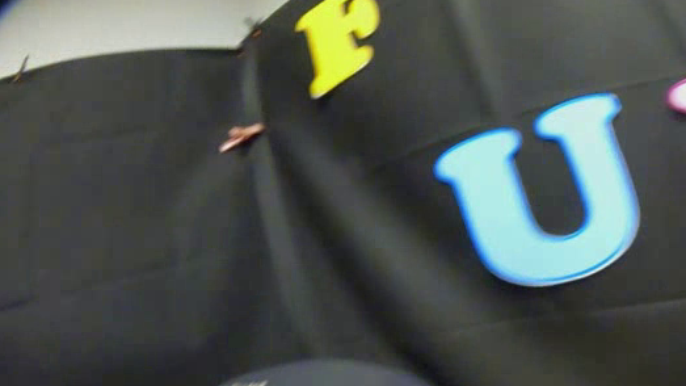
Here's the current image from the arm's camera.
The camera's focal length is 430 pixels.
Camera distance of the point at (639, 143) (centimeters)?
48.8 centimeters, roughly.
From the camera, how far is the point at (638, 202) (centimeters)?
48.7 centimeters from the camera.
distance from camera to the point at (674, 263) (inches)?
Roughly 17.3 inches.
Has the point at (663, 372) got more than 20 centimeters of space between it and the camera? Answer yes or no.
Yes.
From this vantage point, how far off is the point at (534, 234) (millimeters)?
I'd say 605 millimeters.
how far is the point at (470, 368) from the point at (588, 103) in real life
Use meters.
I get 0.569 meters.
